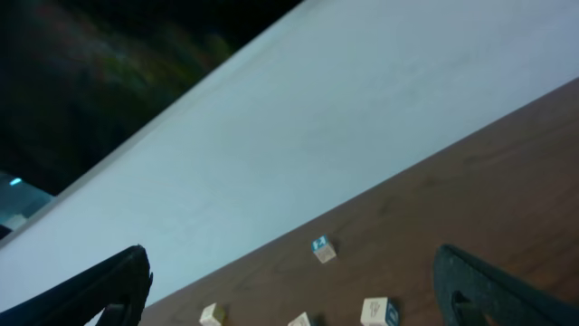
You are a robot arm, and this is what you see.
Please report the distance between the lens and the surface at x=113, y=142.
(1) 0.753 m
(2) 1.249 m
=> 1
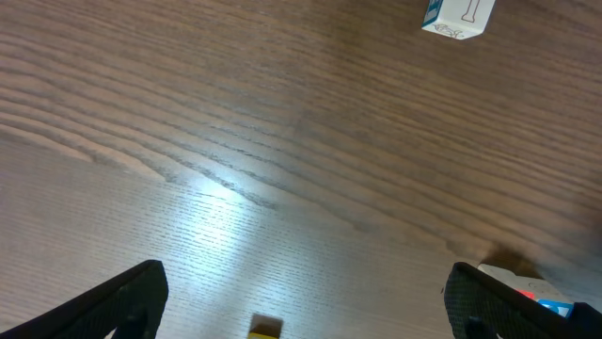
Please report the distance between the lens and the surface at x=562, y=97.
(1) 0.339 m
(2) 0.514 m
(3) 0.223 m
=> 3
